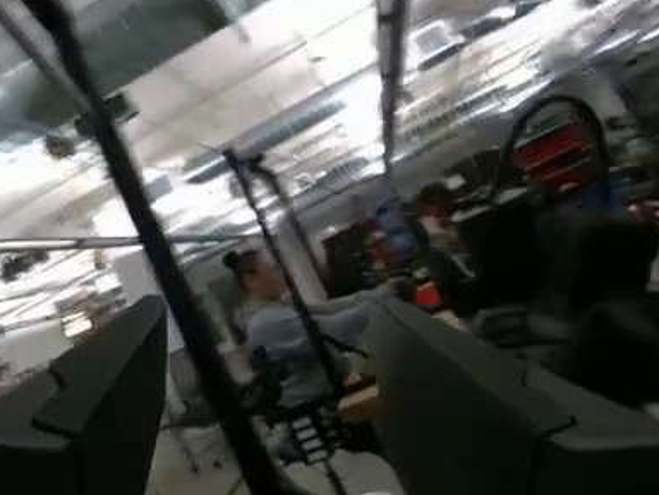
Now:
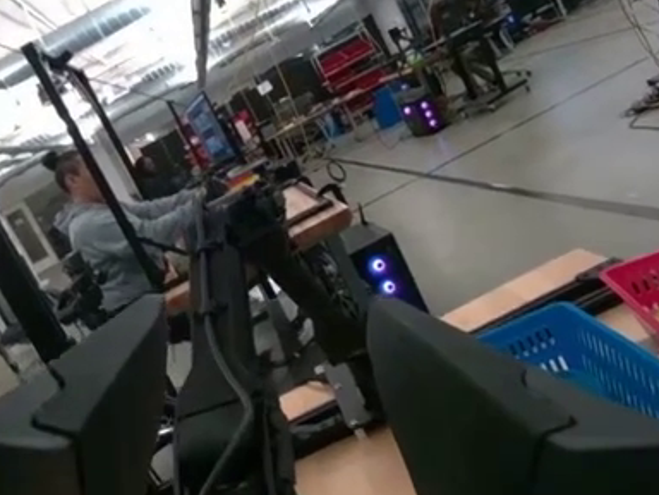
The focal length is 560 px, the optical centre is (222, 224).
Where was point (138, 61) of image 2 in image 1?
[324, 156]
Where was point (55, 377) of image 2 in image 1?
on the gripper
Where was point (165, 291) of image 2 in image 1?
[346, 394]
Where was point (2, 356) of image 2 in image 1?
[177, 439]
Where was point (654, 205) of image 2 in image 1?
out of view
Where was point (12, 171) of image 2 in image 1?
[199, 256]
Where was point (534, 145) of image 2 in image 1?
out of view
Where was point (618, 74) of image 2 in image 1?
out of view
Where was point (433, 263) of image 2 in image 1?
out of view
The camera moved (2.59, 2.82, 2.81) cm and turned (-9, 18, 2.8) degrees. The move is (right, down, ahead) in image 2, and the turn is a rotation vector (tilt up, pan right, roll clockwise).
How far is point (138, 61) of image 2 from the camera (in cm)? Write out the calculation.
Match in image 1: (324, 156)
Lens distortion: small
Corrected for the turn = (324, 156) rotated by (9, -18, -2.8) degrees = (141, 64)
Disparity in x = 141 − 138 = 3 px, too small to triangulate
Depth ≈ 517.1 cm
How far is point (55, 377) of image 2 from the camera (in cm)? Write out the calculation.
Match in image 1: it moves with the camera, so can't triangulate
Depth ≈ 7.1 cm
